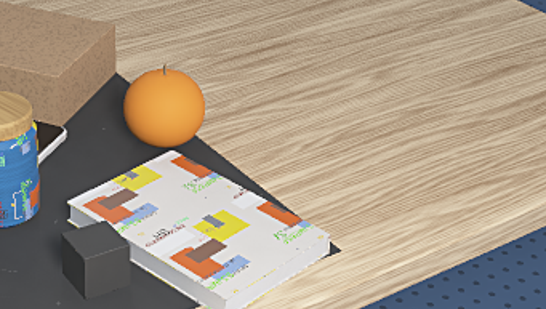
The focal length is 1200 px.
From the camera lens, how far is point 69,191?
100.9cm

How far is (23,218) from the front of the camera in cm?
95.4

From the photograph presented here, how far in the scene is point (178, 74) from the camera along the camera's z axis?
1061 millimetres

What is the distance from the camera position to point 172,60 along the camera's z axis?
123.4 cm

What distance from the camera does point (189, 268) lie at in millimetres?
896

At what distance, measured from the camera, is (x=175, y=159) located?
102.8 centimetres

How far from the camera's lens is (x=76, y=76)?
110.7 cm

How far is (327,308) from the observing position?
917mm

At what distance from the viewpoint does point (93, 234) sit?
892 mm

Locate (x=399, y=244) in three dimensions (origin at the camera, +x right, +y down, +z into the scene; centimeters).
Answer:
(10.2, 7.3, 97.6)
